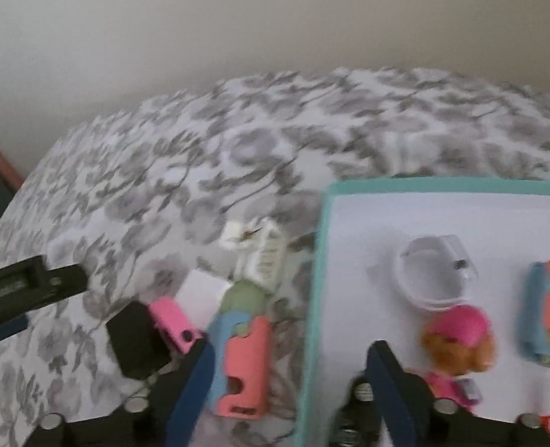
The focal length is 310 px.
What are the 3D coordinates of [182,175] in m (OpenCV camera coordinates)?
(-0.108, -0.058, 0.351)

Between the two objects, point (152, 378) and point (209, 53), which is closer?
point (152, 378)

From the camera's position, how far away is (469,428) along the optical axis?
2.16 inches

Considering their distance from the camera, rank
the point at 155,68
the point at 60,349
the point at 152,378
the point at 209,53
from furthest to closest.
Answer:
the point at 155,68 > the point at 209,53 > the point at 60,349 > the point at 152,378

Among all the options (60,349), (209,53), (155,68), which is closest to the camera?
(60,349)

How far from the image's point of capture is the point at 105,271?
12.14 inches

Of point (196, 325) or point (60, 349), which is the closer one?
point (196, 325)

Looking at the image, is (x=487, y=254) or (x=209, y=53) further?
(x=209, y=53)

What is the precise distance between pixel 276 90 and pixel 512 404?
45.1 cm

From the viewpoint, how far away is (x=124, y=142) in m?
0.50

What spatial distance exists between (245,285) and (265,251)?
0.094 ft

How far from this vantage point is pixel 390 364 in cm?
8.7

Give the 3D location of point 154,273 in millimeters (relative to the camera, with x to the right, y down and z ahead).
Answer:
(-117, 46, 283)

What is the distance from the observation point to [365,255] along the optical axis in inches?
8.83

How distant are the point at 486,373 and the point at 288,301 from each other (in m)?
0.15

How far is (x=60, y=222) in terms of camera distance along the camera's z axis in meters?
0.42

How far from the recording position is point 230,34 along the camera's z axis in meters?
0.46

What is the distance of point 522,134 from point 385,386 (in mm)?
332

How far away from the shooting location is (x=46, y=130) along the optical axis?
82.6 cm

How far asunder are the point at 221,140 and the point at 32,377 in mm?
378

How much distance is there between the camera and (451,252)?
0.557 feet

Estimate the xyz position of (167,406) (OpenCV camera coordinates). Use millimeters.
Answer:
(-30, 48, 70)

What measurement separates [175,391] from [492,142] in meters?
0.34
